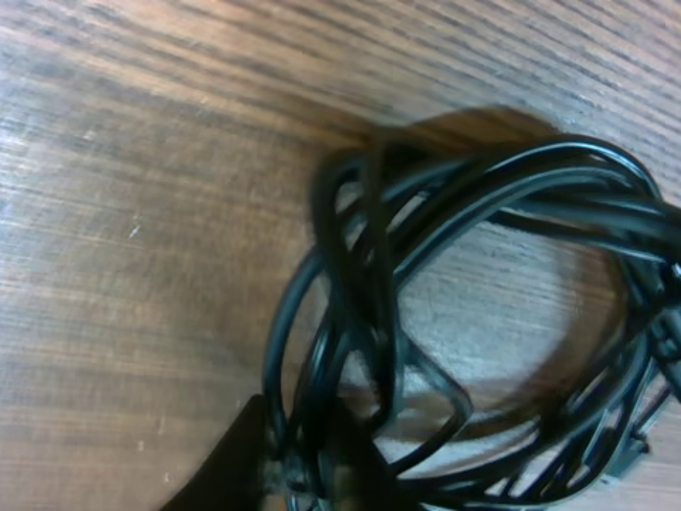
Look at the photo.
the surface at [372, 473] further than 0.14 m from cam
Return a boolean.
False

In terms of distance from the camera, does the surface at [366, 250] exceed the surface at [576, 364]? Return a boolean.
False

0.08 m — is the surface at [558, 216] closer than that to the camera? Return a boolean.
False

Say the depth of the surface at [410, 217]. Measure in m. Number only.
0.101

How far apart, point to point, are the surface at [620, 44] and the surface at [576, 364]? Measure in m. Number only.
0.096

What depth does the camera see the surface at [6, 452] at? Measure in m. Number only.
0.108

